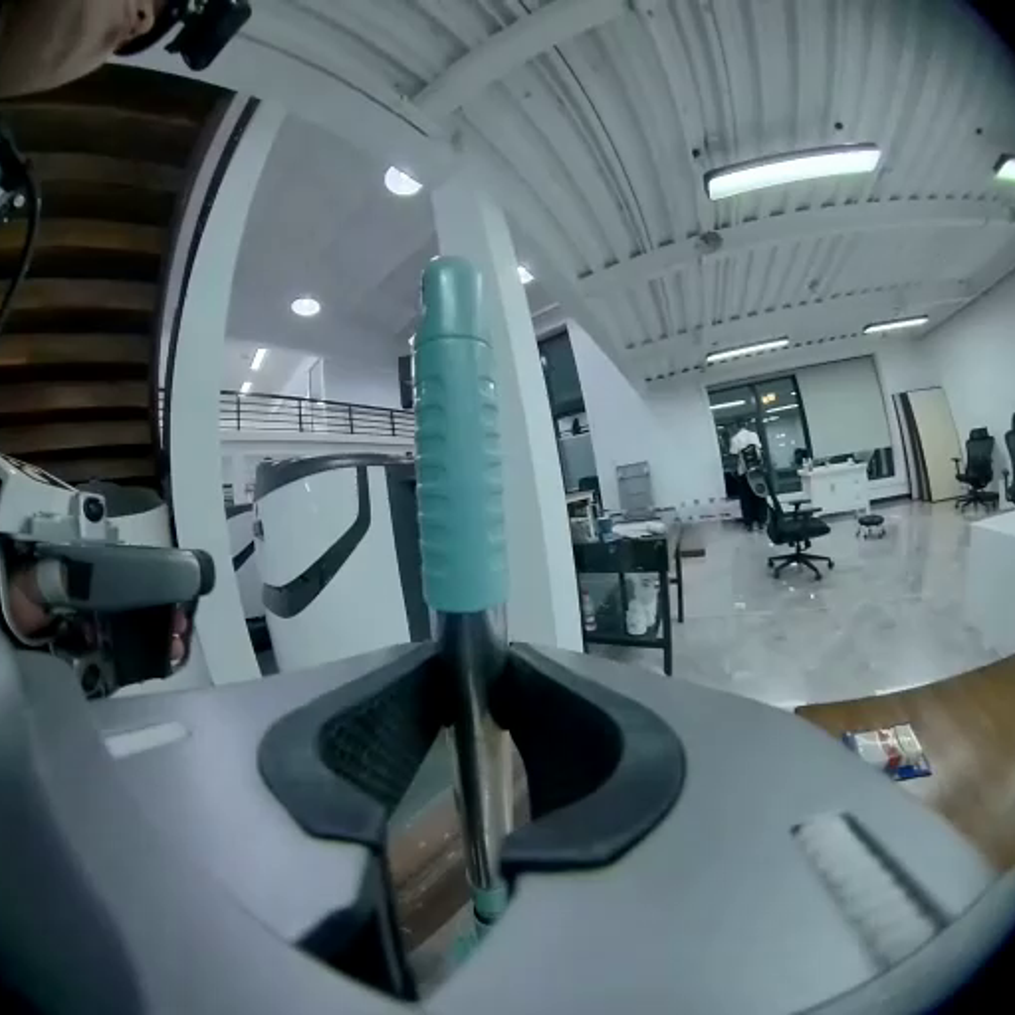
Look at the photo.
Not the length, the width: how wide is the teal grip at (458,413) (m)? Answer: Close to 0.024 m.
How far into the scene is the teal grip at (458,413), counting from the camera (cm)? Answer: I'd estimate 8.4 cm.
